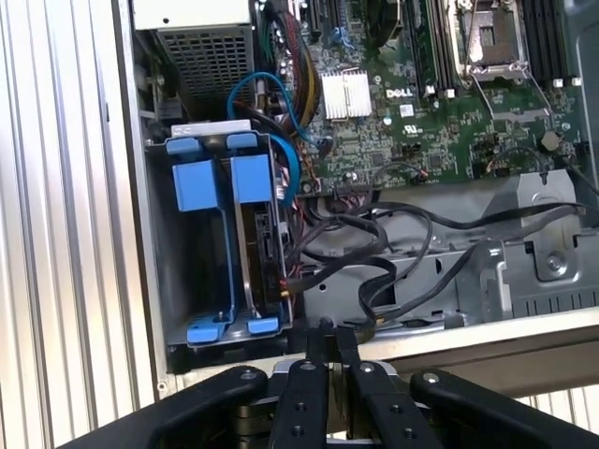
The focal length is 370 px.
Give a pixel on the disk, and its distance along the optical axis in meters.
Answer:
(264, 244), 0.211 meters

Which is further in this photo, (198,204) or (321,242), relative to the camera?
(321,242)

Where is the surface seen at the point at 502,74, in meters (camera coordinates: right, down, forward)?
(0.198, -0.152, 0.360)

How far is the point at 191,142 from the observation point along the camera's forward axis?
0.201 metres

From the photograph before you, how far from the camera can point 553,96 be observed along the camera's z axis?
0.375 meters

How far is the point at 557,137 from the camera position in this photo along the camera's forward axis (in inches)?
14.47

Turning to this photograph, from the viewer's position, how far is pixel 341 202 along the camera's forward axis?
351 mm

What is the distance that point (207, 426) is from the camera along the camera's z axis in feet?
0.315

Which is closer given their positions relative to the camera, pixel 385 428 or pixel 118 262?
pixel 385 428

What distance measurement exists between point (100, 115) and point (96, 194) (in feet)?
0.251

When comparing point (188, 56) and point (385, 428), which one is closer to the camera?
point (385, 428)

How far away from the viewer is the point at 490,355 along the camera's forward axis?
0.205 m

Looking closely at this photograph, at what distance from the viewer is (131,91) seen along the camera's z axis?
0.191m

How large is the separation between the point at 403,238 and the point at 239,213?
0.681 ft

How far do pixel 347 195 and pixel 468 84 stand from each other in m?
0.168

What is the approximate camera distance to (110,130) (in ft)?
1.166

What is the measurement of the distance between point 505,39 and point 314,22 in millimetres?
195

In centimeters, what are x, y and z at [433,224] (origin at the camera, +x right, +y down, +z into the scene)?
(13.2, -0.4, 36.6)
